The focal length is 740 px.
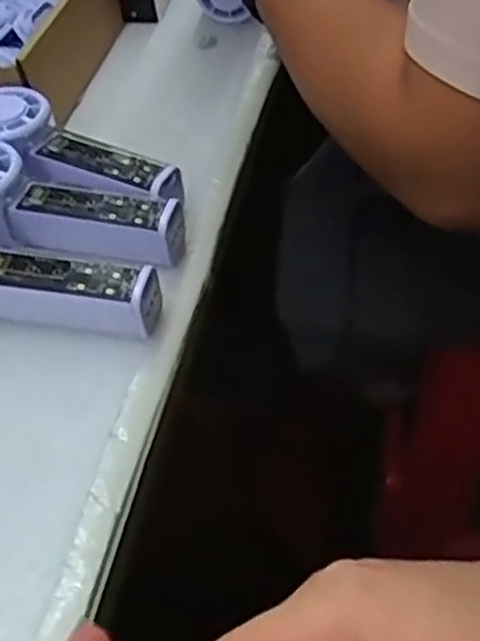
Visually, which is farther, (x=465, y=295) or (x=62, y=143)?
(x=465, y=295)

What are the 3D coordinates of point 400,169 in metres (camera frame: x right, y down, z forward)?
(0.091, -0.086, 0.411)

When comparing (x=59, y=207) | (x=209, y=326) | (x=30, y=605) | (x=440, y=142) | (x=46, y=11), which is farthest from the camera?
(x=209, y=326)

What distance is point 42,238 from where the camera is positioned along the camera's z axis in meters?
0.46

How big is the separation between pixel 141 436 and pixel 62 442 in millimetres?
40

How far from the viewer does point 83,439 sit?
38.2 centimetres

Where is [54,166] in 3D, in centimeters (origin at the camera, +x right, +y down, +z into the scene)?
(-11.9, -10.0, 47.9)

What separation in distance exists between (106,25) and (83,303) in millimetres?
348

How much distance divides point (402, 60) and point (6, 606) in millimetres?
321

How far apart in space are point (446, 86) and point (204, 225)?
0.19m

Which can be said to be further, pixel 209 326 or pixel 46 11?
pixel 209 326

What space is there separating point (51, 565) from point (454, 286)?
0.36 m

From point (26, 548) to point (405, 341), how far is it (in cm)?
36.6

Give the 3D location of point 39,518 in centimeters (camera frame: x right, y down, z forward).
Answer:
(-9.3, 9.1, 36.1)

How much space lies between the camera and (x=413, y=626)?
207mm

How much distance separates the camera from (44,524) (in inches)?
14.10

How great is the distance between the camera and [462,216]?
1.386 ft

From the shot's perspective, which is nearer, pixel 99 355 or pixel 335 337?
pixel 99 355

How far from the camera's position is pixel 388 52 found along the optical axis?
1.265ft

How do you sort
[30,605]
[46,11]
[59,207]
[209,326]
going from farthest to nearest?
[209,326], [46,11], [59,207], [30,605]

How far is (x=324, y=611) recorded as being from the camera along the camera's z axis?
215 mm

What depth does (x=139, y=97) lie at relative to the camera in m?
0.61

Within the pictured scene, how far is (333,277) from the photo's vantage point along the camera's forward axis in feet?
1.90
